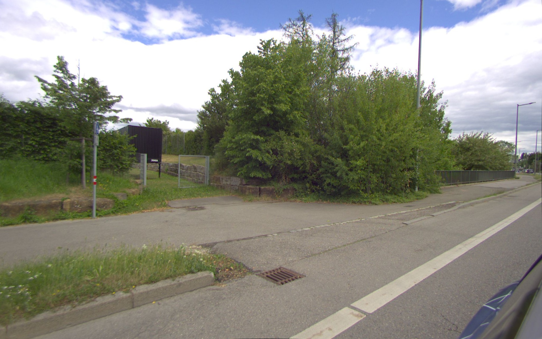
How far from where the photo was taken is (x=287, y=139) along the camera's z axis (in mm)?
14153

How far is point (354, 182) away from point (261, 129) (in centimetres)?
541

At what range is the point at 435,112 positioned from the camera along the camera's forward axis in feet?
58.2

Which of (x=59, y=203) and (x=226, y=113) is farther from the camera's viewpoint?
(x=226, y=113)

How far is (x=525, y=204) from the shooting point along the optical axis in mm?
11503

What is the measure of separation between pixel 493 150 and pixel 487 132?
2941 millimetres

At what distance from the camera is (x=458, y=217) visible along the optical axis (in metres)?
8.42

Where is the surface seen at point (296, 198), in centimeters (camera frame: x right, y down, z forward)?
(146, 154, 1398)

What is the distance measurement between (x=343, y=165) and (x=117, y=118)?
9.58 meters

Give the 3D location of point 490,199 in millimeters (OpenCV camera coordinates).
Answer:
(10685, 1523, 13403)

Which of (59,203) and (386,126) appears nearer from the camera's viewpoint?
(59,203)

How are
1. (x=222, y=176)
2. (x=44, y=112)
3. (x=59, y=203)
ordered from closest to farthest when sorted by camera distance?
(x=59, y=203)
(x=44, y=112)
(x=222, y=176)

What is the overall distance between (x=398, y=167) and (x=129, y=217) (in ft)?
36.8

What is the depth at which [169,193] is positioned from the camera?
44.7 ft

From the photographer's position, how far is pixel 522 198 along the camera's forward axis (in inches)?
553

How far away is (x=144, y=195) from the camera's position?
12.1 m

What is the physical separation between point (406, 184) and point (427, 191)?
143 centimetres

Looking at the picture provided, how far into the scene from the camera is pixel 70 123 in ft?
33.2

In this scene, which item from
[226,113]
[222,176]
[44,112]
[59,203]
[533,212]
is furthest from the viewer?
[222,176]

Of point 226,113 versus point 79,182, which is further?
point 226,113

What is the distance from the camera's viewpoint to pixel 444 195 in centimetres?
1353

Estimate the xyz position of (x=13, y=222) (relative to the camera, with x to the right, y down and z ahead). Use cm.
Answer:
(-703, 150, 777)

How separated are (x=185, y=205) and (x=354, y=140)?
25.5 feet
